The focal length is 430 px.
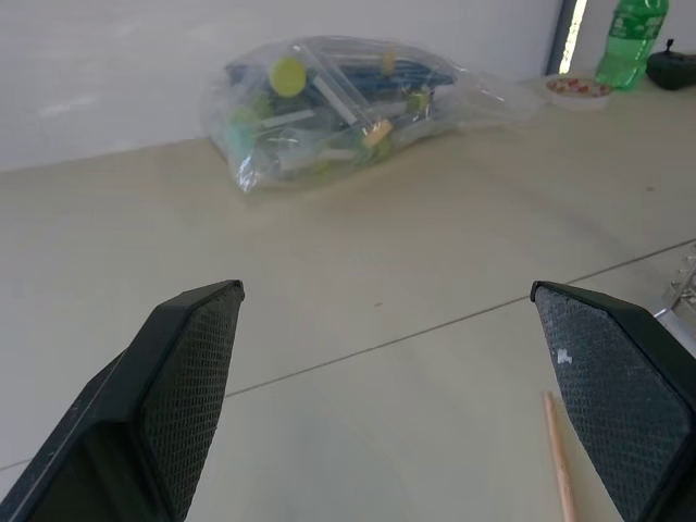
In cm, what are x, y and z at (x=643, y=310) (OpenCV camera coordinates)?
(5.2, 0.8, 7.4)

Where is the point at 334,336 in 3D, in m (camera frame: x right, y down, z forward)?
(-0.009, 0.048, 0.285)

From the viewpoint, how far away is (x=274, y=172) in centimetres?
39.5

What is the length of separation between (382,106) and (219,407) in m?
0.42

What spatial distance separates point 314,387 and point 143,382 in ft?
0.66

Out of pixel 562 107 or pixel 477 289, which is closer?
pixel 477 289

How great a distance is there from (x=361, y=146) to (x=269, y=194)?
10.6 cm

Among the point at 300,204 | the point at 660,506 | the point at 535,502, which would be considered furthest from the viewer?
the point at 300,204

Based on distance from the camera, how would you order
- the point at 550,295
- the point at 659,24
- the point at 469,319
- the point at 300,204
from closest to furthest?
1. the point at 550,295
2. the point at 469,319
3. the point at 300,204
4. the point at 659,24

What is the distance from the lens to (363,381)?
0.26 meters

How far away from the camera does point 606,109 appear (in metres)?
0.57

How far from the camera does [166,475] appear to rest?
0.06m

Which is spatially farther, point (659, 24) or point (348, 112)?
point (659, 24)

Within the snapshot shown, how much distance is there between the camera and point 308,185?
0.44 metres

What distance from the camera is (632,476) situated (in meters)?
0.07

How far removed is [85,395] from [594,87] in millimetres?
717

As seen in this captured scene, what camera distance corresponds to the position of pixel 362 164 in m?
0.46

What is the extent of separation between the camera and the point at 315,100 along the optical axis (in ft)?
1.40

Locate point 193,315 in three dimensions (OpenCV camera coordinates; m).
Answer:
(-0.027, 0.009, 0.075)

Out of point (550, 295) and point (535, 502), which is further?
point (535, 502)

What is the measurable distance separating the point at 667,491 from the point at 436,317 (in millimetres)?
235

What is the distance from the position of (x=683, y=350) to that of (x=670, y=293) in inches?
10.01

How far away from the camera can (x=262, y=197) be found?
430mm
